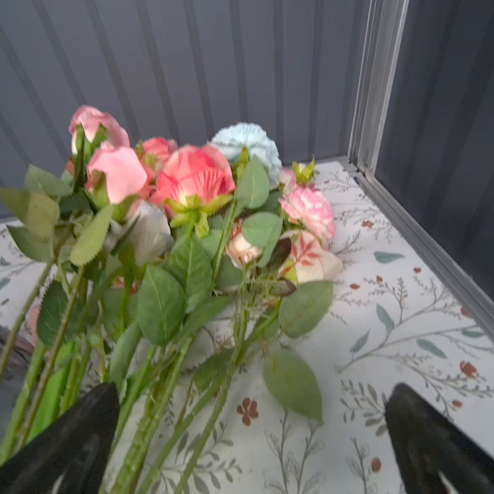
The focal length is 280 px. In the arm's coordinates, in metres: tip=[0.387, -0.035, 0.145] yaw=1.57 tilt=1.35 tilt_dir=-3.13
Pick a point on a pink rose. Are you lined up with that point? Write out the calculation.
Pink rose: at (306, 206)
Spot straight below the gripper: (265, 493)
Offset right in the picture ≈ 0.052 m
Offset up in the picture ≈ 0.182 m
Picture right, in the arm's axes = (cos(yaw), sin(yaw)) = (cos(1.57), sin(1.57)) = (0.001, 1.000)
Picture up, in the arm's axes = (-sin(yaw), cos(yaw)) = (-1.000, 0.001)
Move = offset right × picture right + offset up × picture up = 0.052 × (0.001, 1.000) + 0.182 × (-1.000, 0.001) = (-0.182, 0.052) m
Goal = tip + move = (0.387, -0.035) + (-0.182, 0.052) = (0.205, 0.017) m
Distance to move = √((-0.182)² + 0.052²) = 0.189 m
Lined up (within 0.02 m)? 0.189 ≥ 0.02, so no
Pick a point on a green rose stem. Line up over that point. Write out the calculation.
Green rose stem: at (76, 282)
Spot straight below the gripper: (265, 493)
Offset right in the picture ≈ -0.129 m
Offset up in the picture ≈ 0.099 m
Picture right, in the arm's axes = (cos(yaw), sin(yaw)) = (cos(1.57), sin(1.57)) = (0.001, 1.000)
Picture up, in the arm's axes = (-sin(yaw), cos(yaw)) = (-1.000, 0.001)
Move = offset right × picture right + offset up × picture up = -0.129 × (0.001, 1.000) + 0.099 × (-1.000, 0.001) = (-0.099, -0.129) m
Goal = tip + move = (0.387, -0.035) + (-0.099, -0.129) = (0.288, -0.164) m
Distance to move = √((-0.099)² + (-0.129)²) = 0.163 m
Already lined up (within 0.02 m)? 0.163 ≥ 0.02, so no
